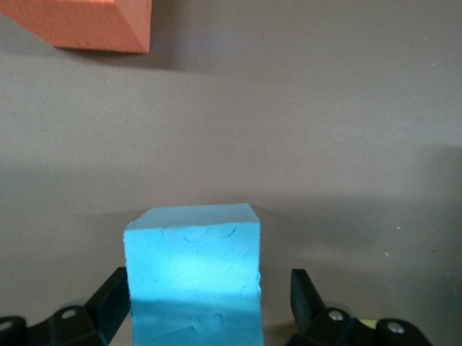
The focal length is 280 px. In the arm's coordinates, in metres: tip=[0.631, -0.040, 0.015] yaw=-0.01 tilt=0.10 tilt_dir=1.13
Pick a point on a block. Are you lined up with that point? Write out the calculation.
Block: at (193, 256)
Spot straight below the gripper: (214, 275)
Gap right in the image ≈ -0.008 m
Gap up in the image ≈ 0.025 m
Image right, in the arm's axes = (cos(yaw), sin(yaw)) = (cos(-0.01), sin(-0.01)) = (1.000, -0.010)
Image up, in the arm's axes = (-sin(yaw), cos(yaw)) = (0.010, 1.000)
Move = gap right × image right + gap up × image up = -0.008 × (1.000, -0.010) + 0.025 × (0.010, 1.000) = (-0.008, 0.025) m
Target = tip + move = (0.631, -0.040) + (-0.008, 0.025) = (0.623, -0.015) m
Length of the move = √((-0.008)² + 0.025²) = 0.026 m
Lined up (within 0.02 m)? 0.026 ≥ 0.02, so no
